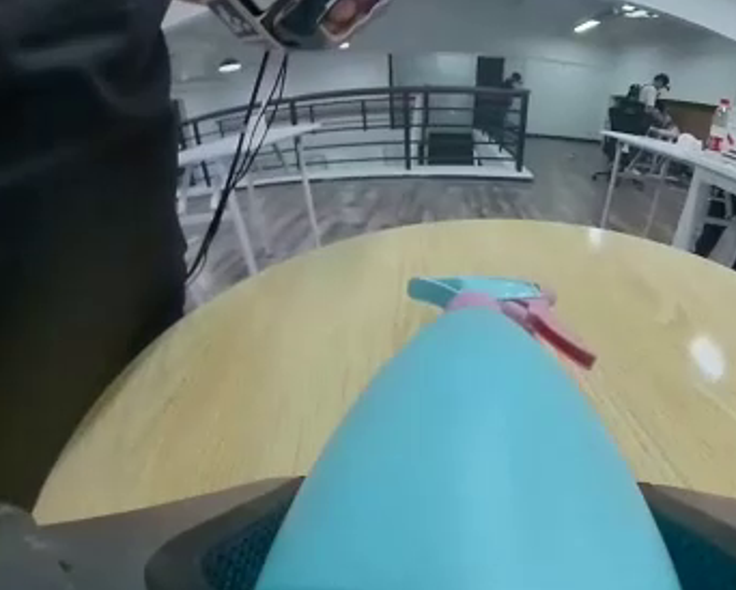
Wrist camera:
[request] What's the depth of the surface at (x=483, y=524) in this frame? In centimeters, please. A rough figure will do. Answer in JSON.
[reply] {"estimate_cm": 6}
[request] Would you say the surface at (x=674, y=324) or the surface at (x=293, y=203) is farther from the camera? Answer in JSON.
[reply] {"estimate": "surface at (x=293, y=203)"}
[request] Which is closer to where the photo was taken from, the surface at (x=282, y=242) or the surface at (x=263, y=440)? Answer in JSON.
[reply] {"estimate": "surface at (x=263, y=440)"}
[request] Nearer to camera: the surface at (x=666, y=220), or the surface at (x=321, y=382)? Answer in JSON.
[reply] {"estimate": "surface at (x=321, y=382)"}
